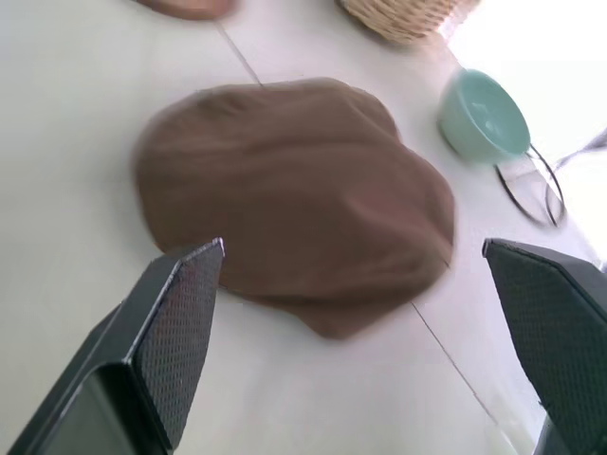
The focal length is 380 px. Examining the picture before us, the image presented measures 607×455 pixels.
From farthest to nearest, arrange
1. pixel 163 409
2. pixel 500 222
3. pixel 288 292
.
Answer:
pixel 500 222 → pixel 288 292 → pixel 163 409

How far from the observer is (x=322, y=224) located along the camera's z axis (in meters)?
0.244

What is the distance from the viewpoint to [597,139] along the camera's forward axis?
598mm

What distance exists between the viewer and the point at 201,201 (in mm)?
234

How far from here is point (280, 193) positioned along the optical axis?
9.45 inches

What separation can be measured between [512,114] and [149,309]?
569mm

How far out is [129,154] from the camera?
0.269 metres

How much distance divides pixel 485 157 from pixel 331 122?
0.283 meters

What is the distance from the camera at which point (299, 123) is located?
10.49 inches

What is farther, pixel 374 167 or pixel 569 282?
pixel 374 167

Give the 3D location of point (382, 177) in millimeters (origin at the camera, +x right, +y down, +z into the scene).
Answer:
(60, -35, 268)

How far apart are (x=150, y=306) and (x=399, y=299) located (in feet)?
0.765

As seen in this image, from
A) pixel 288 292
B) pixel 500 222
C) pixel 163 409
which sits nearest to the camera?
pixel 163 409

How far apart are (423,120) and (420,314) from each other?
10.36 inches

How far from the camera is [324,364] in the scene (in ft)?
0.913

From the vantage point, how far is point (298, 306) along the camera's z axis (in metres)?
0.260

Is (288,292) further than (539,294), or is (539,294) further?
(288,292)

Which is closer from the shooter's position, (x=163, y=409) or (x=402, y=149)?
(x=163, y=409)

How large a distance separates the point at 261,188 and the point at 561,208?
0.563 m

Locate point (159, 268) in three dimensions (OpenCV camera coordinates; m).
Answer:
(-0.028, 0.008, 0.075)

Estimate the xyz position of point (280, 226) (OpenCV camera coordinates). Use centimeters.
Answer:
(-1.2, -0.1, 24.1)

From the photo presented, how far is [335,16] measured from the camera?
1.543 ft

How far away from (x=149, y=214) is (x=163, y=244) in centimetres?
2.0
